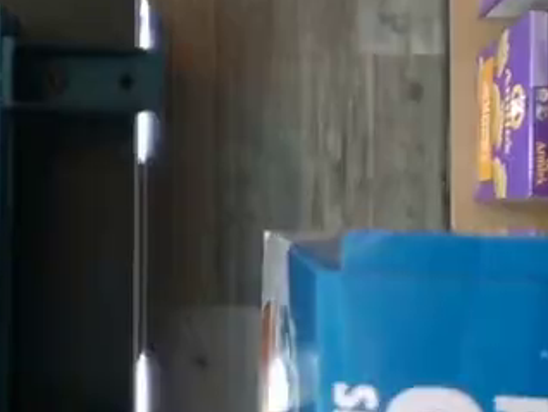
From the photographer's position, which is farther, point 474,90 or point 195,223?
point 195,223

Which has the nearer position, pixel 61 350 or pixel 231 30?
pixel 61 350

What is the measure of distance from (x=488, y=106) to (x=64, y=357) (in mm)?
416

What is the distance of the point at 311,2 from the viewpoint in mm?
1012

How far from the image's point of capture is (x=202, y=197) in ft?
3.308

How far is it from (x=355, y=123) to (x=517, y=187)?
0.861ft

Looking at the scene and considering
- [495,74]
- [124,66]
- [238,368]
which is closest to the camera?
[124,66]

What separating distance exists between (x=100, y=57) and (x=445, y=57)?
452 millimetres

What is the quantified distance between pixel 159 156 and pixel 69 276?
1.133ft

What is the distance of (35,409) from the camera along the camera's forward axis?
670mm

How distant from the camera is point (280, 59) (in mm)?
1011

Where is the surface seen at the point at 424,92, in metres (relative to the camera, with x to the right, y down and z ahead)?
(0.149, -0.112, 1.013)

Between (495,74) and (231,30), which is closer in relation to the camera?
(495,74)

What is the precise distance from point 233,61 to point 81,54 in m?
0.368

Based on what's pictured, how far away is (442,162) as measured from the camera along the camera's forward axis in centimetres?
101.1

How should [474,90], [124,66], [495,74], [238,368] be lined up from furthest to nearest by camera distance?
1. [238,368]
2. [474,90]
3. [495,74]
4. [124,66]

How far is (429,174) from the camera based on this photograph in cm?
101.1

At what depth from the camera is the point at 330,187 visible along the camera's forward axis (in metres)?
1.010

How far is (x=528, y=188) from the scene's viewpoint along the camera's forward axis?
0.750 metres

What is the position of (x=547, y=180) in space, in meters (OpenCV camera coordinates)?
(0.198, -0.019, 0.745)

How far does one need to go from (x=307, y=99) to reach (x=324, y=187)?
88mm

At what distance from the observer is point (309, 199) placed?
3.312 ft

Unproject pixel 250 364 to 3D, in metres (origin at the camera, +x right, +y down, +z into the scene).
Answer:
(-0.022, 0.151, 1.006)
